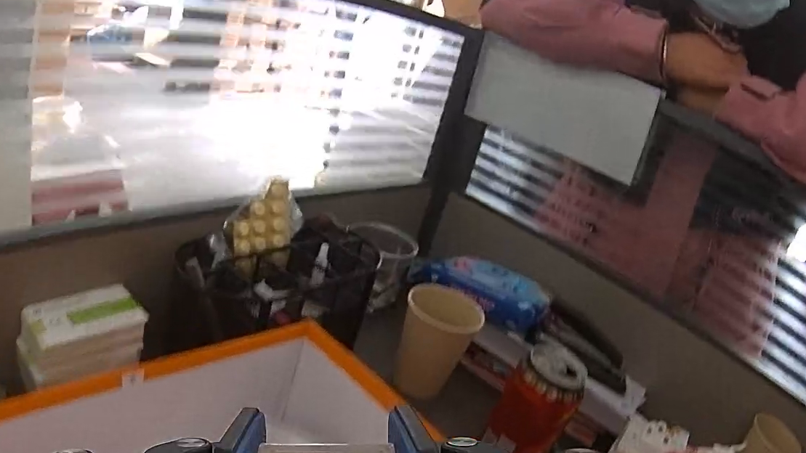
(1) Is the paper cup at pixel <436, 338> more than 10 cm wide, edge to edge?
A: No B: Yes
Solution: A
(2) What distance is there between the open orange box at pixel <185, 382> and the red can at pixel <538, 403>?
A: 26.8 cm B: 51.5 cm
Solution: A
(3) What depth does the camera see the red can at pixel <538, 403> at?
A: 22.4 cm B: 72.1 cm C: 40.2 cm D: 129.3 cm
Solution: C
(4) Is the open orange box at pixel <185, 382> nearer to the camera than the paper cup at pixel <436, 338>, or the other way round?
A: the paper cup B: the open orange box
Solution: B
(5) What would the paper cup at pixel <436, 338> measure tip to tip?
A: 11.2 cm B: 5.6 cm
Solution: A
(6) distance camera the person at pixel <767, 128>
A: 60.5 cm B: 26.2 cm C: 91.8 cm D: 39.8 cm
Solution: D
